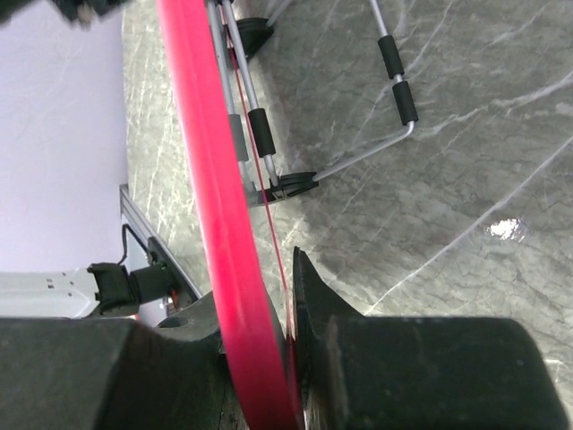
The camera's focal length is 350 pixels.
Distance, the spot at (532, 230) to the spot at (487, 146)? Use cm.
About 5.2 cm apart.
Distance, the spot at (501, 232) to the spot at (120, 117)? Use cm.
About 75.5 cm apart.
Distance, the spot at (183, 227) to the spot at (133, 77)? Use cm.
About 29.6 cm apart.
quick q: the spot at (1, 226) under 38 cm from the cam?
No
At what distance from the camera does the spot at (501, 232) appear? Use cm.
Maybe 20.2 cm.
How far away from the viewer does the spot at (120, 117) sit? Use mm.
Around 738 mm.
